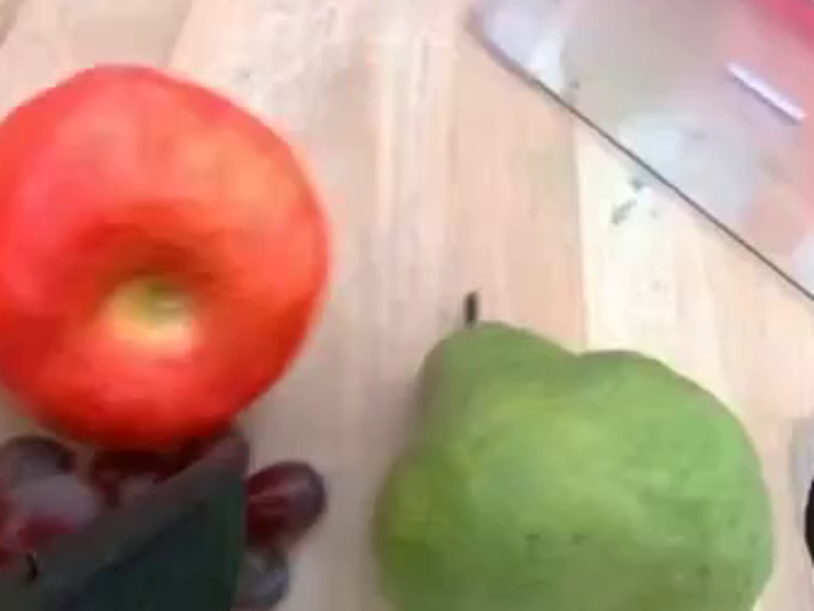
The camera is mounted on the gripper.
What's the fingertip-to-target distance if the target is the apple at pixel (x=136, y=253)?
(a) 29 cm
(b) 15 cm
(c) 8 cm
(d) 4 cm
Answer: (c) 8 cm
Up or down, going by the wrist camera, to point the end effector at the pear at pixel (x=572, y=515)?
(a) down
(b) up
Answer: (a) down
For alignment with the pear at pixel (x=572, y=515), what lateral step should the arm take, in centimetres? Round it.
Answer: 1 cm right
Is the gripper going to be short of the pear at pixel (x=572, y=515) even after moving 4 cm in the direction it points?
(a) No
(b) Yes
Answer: (a) No
